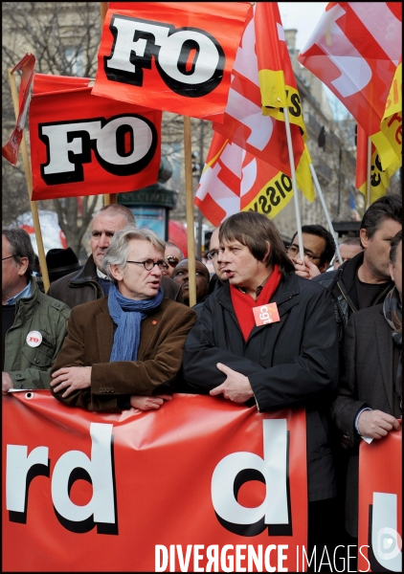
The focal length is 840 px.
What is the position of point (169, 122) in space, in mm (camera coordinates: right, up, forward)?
(-868, 4445, 22672)

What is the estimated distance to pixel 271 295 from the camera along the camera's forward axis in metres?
4.22

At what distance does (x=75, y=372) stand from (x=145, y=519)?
0.83 m

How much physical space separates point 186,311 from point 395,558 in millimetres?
1610

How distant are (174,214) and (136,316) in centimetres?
3749

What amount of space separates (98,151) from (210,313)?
2.54 meters

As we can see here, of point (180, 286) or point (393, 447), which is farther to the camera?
point (180, 286)

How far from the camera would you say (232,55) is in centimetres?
545

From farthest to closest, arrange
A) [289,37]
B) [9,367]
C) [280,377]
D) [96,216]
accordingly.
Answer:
[289,37] > [96,216] > [9,367] > [280,377]

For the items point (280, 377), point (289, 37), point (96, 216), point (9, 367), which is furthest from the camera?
point (289, 37)

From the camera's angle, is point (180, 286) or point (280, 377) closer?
point (280, 377)

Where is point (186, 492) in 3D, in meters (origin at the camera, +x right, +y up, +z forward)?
(-0.08, -1.04, 4.25)

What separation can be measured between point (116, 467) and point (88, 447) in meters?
0.19

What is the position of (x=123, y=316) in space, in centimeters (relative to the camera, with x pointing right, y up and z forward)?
(-41, -15, 439)

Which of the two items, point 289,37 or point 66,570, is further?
point 289,37

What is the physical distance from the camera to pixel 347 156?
30.7m

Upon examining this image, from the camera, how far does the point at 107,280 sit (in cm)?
567

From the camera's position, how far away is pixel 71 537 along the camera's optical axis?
4.35 metres

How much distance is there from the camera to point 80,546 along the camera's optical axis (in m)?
4.32

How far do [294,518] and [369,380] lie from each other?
2.54 ft

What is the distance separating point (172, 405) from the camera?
437 cm

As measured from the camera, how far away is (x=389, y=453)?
13.1ft

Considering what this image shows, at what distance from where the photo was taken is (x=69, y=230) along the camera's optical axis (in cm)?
2192
